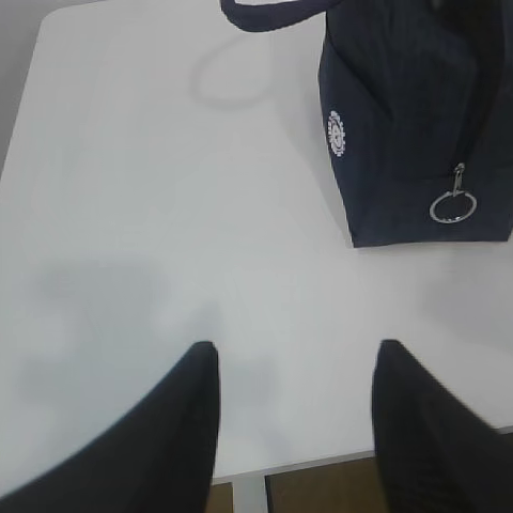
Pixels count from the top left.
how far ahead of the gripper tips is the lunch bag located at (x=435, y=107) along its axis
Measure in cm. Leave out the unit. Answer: 21.0
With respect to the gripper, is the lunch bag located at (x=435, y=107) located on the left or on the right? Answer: right
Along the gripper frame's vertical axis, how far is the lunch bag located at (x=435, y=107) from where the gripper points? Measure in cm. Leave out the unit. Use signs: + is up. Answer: 3.8
